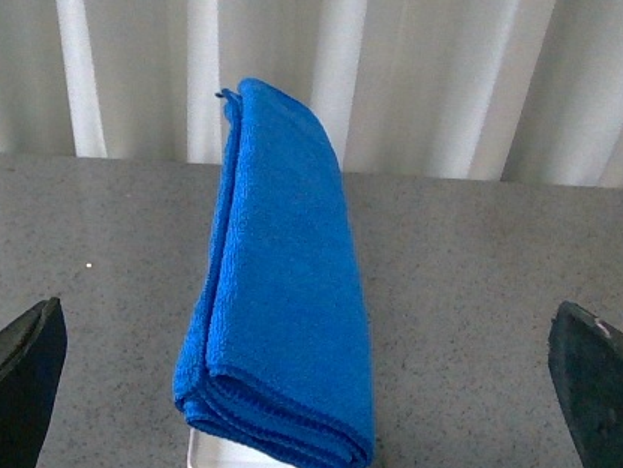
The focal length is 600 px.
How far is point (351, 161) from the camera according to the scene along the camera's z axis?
0.732 m

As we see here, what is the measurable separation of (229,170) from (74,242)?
24.4 centimetres

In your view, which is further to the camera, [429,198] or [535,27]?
[429,198]

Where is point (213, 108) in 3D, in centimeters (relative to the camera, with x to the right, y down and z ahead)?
(-11.3, -14.4, 67.1)

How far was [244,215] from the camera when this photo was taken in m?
0.352

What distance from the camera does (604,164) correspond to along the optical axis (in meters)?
0.732

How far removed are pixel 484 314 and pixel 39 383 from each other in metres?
0.500

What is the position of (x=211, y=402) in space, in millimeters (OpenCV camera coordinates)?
(-45, 75, 269)

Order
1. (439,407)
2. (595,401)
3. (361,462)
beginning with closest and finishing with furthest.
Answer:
1. (595,401)
2. (361,462)
3. (439,407)

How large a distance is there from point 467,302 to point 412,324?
0.066m

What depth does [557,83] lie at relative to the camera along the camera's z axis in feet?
2.331

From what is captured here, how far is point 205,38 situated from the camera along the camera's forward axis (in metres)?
0.622

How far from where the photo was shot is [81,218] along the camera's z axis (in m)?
0.599

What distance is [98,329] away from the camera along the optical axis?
47.2 cm

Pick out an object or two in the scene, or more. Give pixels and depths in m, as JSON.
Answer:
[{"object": "towel", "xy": [285, 281], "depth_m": 0.329}]

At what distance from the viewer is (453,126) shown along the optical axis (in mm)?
726

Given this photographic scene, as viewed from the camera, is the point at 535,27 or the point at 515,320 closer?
the point at 515,320

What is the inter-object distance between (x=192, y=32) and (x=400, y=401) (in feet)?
1.404
